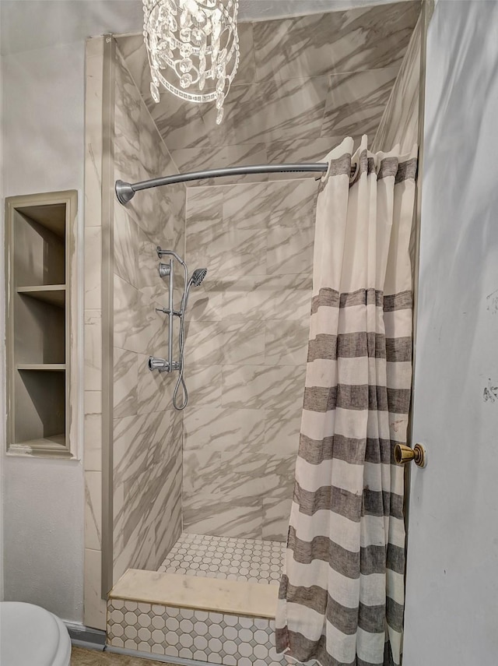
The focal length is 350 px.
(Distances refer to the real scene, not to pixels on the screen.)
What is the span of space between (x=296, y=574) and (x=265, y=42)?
75.5 inches

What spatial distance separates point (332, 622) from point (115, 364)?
1.12m

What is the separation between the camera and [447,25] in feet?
2.29

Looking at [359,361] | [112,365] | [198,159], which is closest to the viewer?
[359,361]

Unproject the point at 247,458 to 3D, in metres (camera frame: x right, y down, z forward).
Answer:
(-0.01, 0.77, 2.15)

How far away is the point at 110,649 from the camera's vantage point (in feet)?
4.18

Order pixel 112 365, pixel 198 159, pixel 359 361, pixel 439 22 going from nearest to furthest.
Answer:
1. pixel 439 22
2. pixel 359 361
3. pixel 112 365
4. pixel 198 159

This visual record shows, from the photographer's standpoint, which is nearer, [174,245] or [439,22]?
[439,22]

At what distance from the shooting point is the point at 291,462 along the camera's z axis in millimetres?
2102

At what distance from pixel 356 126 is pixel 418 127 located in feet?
2.26

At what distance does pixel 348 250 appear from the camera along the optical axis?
120 centimetres

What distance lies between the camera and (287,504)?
2.09 metres

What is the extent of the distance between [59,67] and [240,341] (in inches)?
59.8

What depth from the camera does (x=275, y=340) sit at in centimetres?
215

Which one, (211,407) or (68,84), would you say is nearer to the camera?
(68,84)

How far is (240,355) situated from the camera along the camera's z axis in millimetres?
2178

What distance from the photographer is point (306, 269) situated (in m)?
2.12

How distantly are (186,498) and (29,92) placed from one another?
7.20 feet

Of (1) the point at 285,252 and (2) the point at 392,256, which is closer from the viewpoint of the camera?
(2) the point at 392,256

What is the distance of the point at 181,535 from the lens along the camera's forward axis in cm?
213

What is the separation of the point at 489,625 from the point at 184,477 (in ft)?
6.53

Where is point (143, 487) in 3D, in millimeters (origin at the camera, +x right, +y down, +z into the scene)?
(-490, 716, 1628)

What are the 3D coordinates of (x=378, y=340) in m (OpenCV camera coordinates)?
(0.42, 0.02, 1.13)
